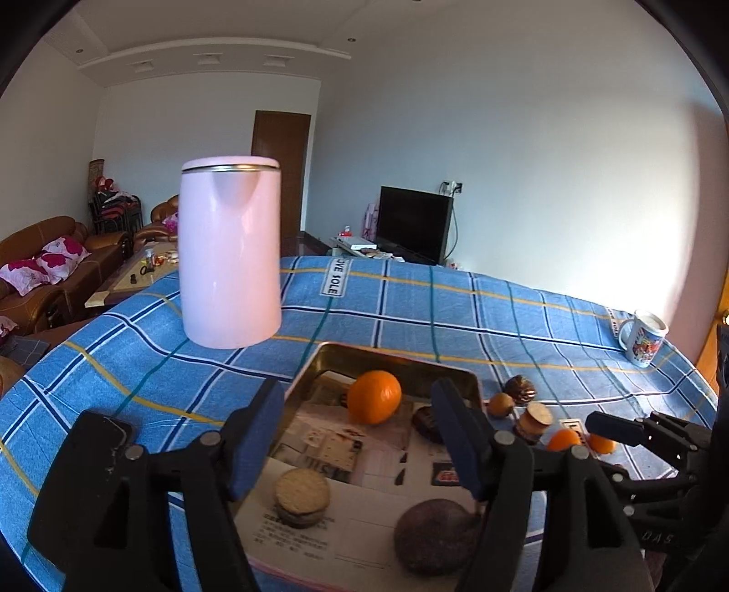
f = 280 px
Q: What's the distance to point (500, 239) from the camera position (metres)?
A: 1.41 metres
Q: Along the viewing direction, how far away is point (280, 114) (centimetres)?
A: 334 centimetres
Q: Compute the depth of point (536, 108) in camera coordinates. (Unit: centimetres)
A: 96 centimetres
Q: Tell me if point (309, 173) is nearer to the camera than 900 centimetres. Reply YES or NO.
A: YES
